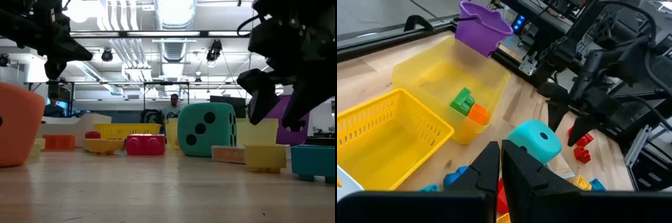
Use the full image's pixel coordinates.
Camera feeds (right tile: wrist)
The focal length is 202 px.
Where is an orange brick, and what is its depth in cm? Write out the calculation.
Location: (478, 114)
Edges: (470, 109), (488, 120)
Size in the image = √((488 − 470)² + (120 − 109)²) = 21 px
Physical size ≈ 3.8 cm
Depth = focal length × physical size / size in the image = 202 × 3.8 / 21 = 36.6 cm
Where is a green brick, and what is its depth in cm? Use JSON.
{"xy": [461, 100], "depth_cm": 40.9}
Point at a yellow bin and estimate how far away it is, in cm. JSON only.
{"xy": [444, 69], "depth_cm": 52.3}
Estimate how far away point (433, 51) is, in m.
0.459
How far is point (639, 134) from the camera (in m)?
0.654
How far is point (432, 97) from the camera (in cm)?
32.6
